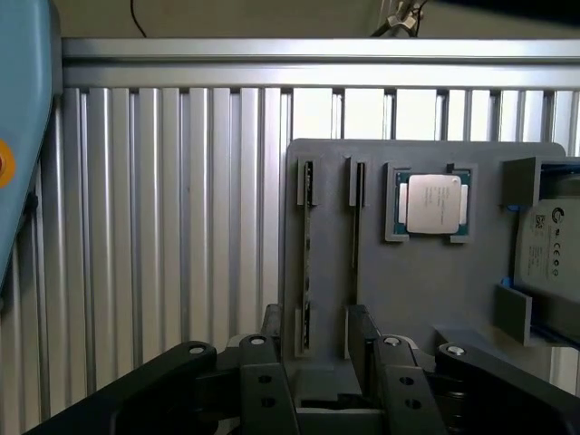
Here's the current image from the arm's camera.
Could you tell me how far apart the ram at (307, 263) and the spot at (362, 205) really are? Use a full sentence.
=> The actual distance between the ram at (307, 263) and the spot at (362, 205) is close to 5.8 centimetres.
Depth estimate for the grey holder at (425, 299), please. Use a full sentence.
=> The depth at the grey holder at (425, 299) is 27.4 centimetres.
If you stretched a string from the ribbed metal table at (163, 227) straight to the grey holder at (425, 299), how long would it be? Use a full sentence.
=> A straight line from the ribbed metal table at (163, 227) to the grey holder at (425, 299) would be 21.3 centimetres long.
Give the depth of the processor chip at (437, 204) relative to the camera. Use a full sentence.
=> Seen from the camera, the processor chip at (437, 204) lies at a depth of 25.5 centimetres.
The ram at (307, 263) — depth? Use a full sentence.
=> The ram at (307, 263) lies at roughly 26.3 centimetres from the camera.
Say how far the hard drive at (548, 240) is from the spot at (372, 185). Use a full sentence.
=> The Euclidean distance from the hard drive at (548, 240) to the spot at (372, 185) measures 11.9 centimetres.
